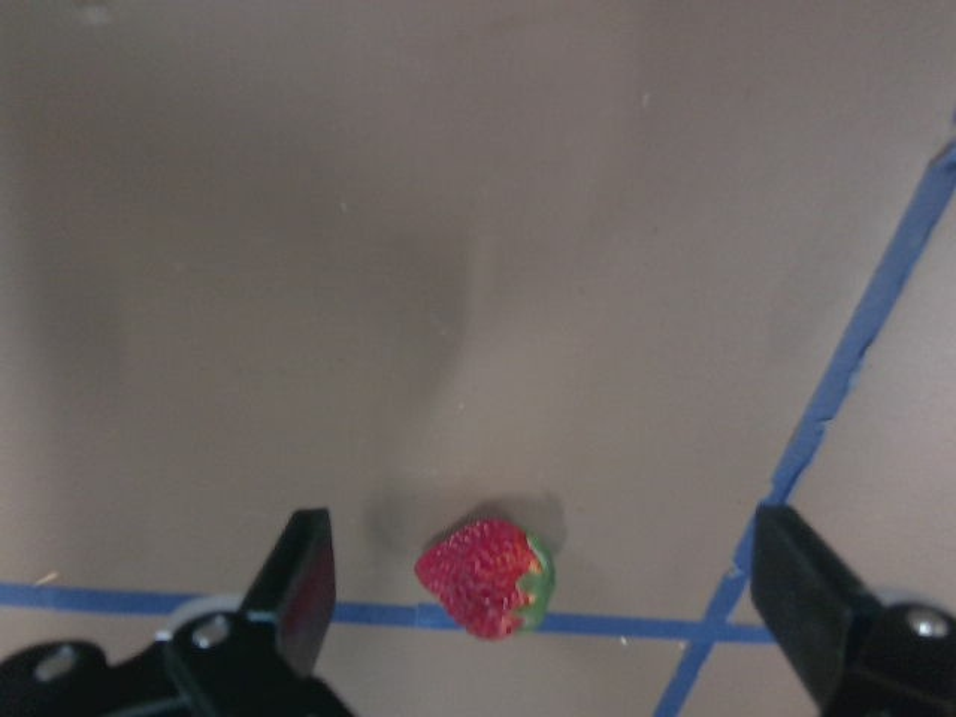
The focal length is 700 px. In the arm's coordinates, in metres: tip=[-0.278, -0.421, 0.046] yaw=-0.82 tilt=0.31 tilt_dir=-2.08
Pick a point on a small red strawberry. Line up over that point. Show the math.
Small red strawberry: at (489, 574)
Where the gripper would land: (517, 413)
Gap right in the picture ≈ -0.010 m
Gap up in the picture ≈ -0.043 m
Picture right, in the arm's axes = (cos(yaw), sin(yaw)) = (cos(-0.82), sin(-0.82)) = (0.682, -0.731)
Picture up, in the arm's axes = (-sin(yaw), cos(yaw)) = (0.731, 0.682)
Move = gap right × picture right + gap up × picture up = -0.010 × (0.682, -0.731) + (-0.043) × (0.731, 0.682) = (-0.038, -0.022) m
Target = tip + move = (-0.278, -0.421) + (-0.038, -0.022) = (-0.316, -0.443) m
Length of the move = √((-0.038)² + (-0.022)²) = 0.044 m
Lined up before moving (within 0.02 m)? 0.044 ≥ 0.02, so no
